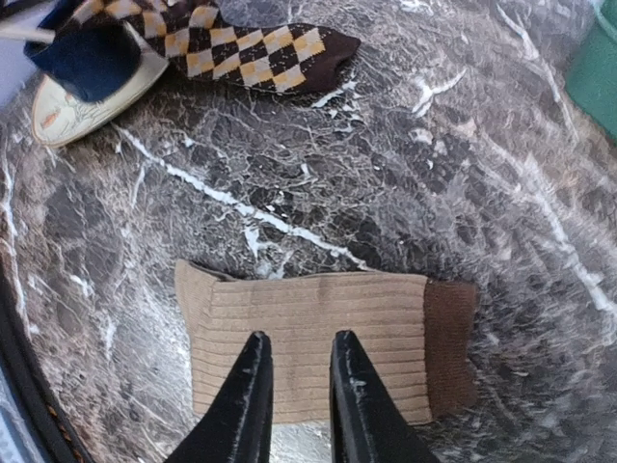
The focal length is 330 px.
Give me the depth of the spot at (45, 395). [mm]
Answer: 188 millimeters
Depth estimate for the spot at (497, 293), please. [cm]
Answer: 16.7 centimeters
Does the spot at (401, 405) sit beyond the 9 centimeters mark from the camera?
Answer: yes
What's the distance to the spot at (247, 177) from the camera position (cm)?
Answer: 21.5 centimeters
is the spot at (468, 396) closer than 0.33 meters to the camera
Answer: yes
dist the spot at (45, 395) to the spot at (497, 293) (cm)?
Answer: 33.3 centimeters
